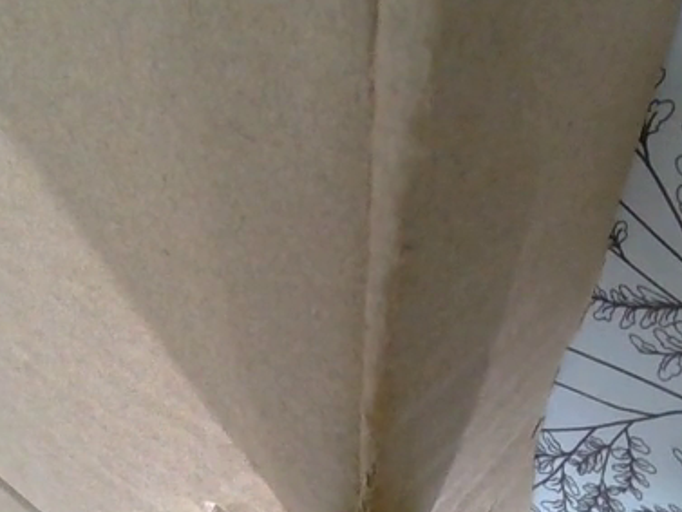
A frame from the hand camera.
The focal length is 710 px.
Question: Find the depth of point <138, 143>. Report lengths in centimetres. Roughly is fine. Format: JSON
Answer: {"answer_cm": 8}

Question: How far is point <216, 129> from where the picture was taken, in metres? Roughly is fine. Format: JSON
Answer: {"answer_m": 0.07}

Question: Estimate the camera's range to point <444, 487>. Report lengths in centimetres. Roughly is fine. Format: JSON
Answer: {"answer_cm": 9}

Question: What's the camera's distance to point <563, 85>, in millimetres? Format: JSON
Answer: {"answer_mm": 71}

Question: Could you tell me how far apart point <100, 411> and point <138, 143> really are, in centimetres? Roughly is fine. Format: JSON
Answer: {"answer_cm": 6}

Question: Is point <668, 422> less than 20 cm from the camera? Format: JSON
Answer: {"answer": true}

